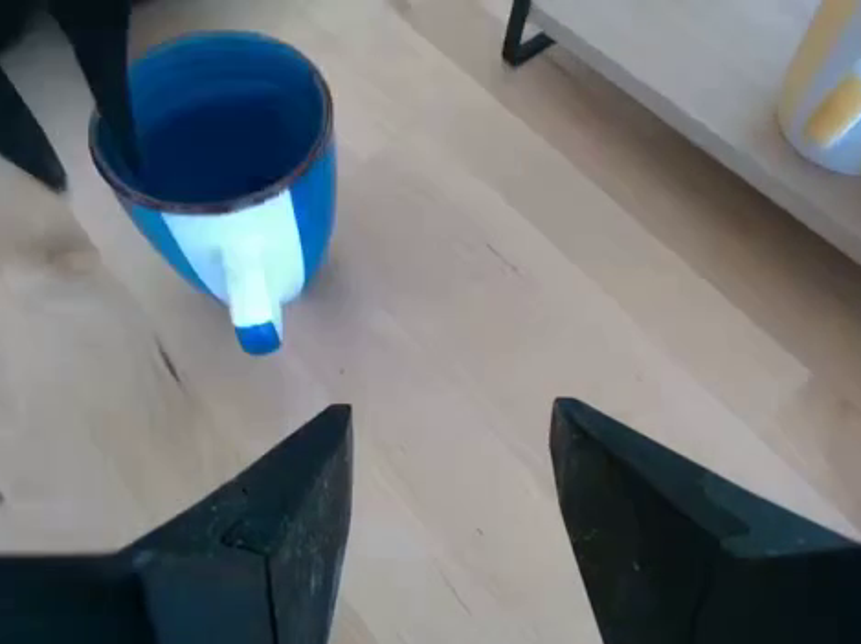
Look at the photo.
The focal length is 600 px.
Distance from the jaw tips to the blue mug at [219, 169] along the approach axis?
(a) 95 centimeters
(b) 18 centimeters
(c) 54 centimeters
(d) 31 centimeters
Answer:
(b) 18 centimeters
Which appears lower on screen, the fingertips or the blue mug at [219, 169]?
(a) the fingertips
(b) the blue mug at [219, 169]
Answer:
(a) the fingertips
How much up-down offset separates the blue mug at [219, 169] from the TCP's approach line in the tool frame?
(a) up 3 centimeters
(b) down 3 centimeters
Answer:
(a) up 3 centimeters
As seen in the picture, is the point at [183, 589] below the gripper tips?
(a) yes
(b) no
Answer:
(a) yes
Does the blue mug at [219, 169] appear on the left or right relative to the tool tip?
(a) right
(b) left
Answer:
(b) left
